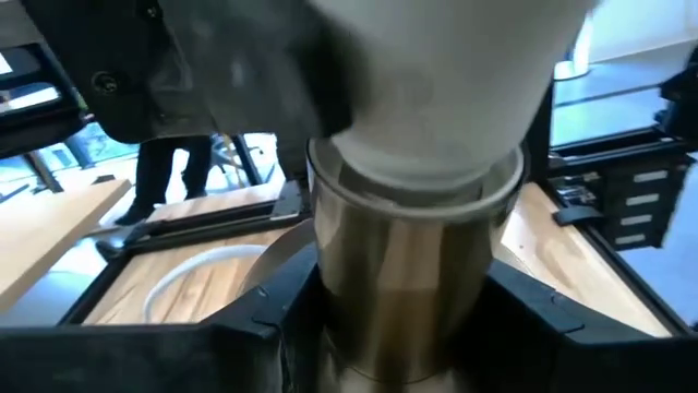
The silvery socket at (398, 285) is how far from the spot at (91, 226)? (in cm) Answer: 83.1
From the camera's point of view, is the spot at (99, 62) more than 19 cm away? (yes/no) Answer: No.
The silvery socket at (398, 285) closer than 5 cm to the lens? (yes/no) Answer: No.
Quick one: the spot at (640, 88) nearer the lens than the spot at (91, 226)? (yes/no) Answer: No.
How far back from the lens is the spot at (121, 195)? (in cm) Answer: 80.9
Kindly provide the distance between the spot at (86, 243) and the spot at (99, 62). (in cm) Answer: 78.3
